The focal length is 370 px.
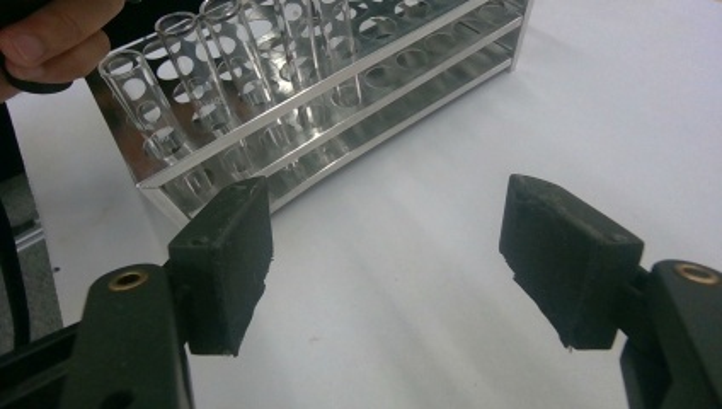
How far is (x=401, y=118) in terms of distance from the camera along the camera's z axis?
228 mm

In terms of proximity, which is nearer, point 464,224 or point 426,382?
point 426,382

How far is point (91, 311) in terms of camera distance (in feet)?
0.198

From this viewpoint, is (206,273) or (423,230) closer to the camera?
(206,273)

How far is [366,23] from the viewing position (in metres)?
0.190

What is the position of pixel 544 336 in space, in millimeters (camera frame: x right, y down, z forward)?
(83, 60, 167)

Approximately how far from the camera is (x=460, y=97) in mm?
257

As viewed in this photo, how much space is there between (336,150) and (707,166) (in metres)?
0.209

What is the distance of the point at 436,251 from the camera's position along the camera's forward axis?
0.195 m

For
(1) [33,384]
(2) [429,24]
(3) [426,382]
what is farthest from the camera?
(2) [429,24]

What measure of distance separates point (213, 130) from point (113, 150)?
15.6 cm

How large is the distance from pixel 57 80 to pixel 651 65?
35.0 cm

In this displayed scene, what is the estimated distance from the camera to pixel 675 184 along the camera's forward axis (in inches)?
7.95

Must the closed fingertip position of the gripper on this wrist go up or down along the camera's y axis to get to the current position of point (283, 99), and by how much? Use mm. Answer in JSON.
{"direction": "up", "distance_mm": 53}

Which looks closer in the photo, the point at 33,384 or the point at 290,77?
the point at 33,384

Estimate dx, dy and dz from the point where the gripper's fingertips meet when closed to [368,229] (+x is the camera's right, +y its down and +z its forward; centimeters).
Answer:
(-0.4, 0.7, 9.5)

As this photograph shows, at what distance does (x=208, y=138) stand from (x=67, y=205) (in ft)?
0.508

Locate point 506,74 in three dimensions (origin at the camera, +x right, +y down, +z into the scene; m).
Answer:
(0.105, -0.094, 0.266)

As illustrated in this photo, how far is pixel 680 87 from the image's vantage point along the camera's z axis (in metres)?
0.241

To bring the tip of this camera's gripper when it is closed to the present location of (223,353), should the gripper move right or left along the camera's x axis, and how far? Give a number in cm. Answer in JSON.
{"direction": "left", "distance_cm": 3.7}

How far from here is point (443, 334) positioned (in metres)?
0.172

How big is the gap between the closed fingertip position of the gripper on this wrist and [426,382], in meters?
0.089

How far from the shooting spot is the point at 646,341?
0.063 meters

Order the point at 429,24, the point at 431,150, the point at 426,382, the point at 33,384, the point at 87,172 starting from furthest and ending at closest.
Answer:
1. the point at 87,172
2. the point at 431,150
3. the point at 429,24
4. the point at 426,382
5. the point at 33,384

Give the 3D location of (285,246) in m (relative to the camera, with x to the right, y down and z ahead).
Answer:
(-0.042, 0.023, 0.207)

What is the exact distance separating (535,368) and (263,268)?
132 millimetres

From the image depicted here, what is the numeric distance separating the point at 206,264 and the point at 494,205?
0.173m
